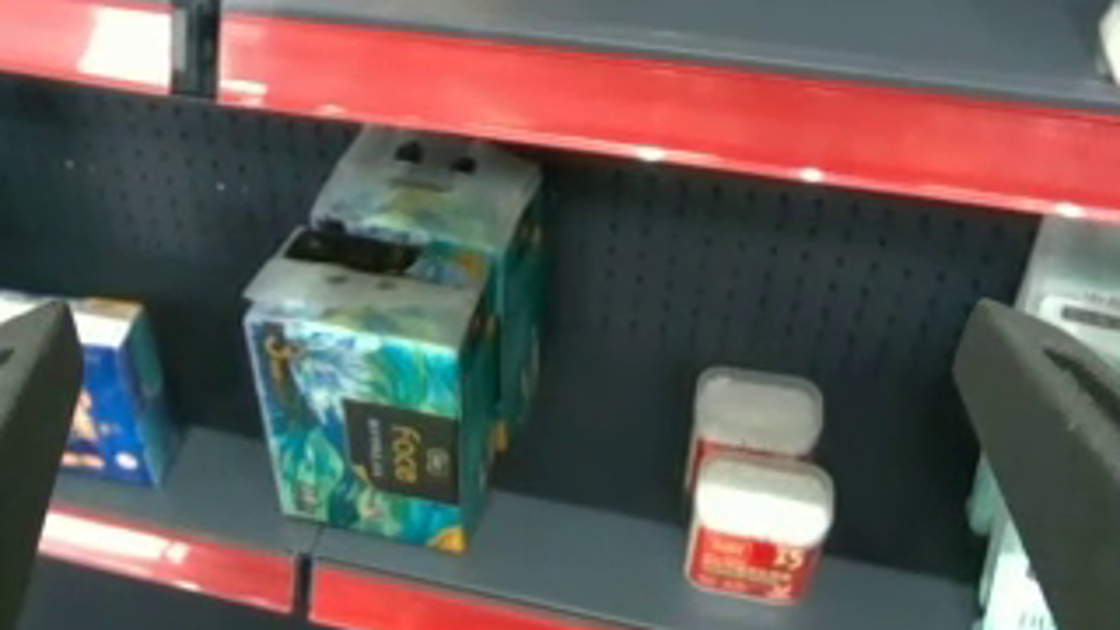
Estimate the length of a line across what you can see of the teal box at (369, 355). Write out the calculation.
Actual span ≈ 19.0 cm
Endpoints: (354, 525), (380, 242)
Span in the image = √((380 − 354)² + (525 − 242)²) = 284 px
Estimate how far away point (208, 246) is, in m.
0.95
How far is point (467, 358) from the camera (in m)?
0.67
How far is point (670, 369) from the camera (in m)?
0.89
